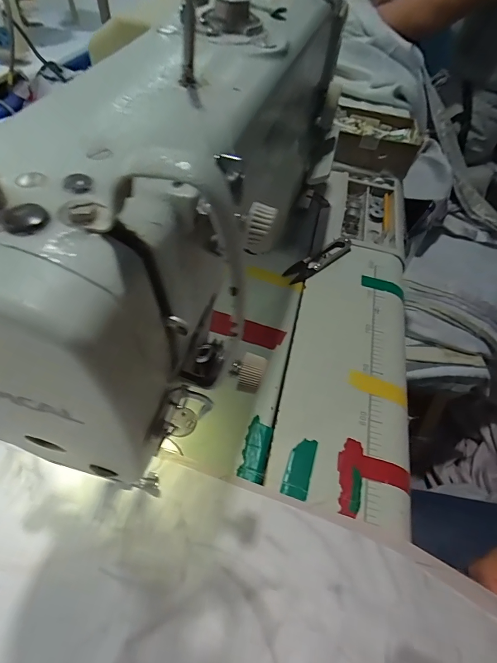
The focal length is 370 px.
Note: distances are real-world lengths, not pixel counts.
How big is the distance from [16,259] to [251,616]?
0.24 m

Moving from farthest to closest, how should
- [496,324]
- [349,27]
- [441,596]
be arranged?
[349,27], [496,324], [441,596]

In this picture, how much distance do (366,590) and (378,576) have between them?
0.01m

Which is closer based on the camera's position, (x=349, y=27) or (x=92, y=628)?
(x=92, y=628)

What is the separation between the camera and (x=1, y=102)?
652 mm

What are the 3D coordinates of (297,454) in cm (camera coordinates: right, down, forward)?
(3.8, 9.5, 28.9)

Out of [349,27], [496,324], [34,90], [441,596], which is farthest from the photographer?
[349,27]

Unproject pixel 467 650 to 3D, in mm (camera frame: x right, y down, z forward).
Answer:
(139, 203, 238)

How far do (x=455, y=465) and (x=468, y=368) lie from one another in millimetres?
365

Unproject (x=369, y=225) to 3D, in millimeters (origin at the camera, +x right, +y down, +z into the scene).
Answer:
(167, -145, 514)

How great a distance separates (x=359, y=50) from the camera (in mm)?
895

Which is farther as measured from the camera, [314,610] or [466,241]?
[466,241]

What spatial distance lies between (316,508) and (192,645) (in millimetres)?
109

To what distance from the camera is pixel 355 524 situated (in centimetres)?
26.2

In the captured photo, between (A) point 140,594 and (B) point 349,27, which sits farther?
(B) point 349,27

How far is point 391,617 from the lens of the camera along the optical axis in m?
0.23

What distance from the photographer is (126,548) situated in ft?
0.78

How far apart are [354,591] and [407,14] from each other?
4.419 feet

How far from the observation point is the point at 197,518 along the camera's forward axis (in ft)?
0.84

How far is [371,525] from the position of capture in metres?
0.26

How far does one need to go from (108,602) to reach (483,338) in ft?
2.75

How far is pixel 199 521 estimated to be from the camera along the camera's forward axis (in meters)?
0.25

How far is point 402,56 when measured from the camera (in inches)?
36.45
